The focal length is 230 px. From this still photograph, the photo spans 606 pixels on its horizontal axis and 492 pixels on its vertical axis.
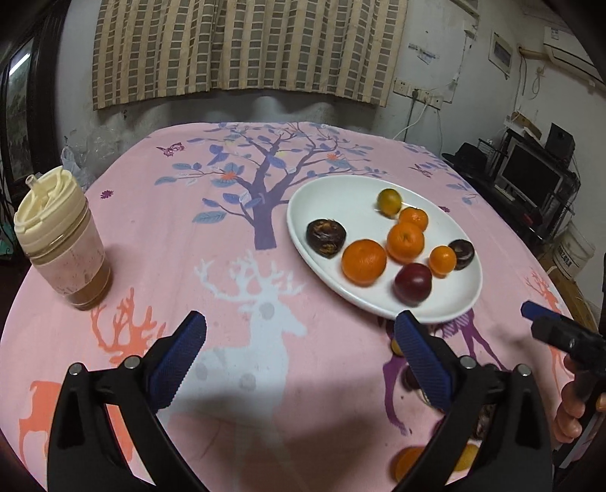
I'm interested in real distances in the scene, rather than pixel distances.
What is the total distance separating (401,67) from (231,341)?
133.8cm

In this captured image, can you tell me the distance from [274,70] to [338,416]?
44.30 inches

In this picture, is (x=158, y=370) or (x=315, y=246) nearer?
(x=158, y=370)

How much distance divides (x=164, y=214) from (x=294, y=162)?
26.1 cm

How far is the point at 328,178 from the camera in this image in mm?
327

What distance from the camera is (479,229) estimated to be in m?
0.354

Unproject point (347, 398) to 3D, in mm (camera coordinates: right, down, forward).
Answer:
(36, 113, 147)

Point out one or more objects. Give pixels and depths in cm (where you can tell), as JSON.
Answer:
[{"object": "dark red plum", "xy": [413, 284], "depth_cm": 19.2}, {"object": "cream lid", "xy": [49, 216]}, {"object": "yellow-green fruit", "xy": [389, 201], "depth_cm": 31.3}, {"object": "white plate", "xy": [341, 189], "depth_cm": 33.6}]

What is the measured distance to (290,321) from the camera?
19.3 centimetres

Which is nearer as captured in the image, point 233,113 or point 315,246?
point 315,246

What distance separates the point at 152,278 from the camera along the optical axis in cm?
19.7

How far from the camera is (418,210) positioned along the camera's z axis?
29.2 centimetres

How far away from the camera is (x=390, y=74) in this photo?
30.07 inches

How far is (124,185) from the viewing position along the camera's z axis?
30.4 cm

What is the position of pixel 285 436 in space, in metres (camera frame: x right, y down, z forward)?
(-0.010, 0.128, 0.121)

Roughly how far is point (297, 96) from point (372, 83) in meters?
0.351

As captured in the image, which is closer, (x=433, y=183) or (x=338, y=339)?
(x=338, y=339)

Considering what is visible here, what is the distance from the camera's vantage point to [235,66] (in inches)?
26.31
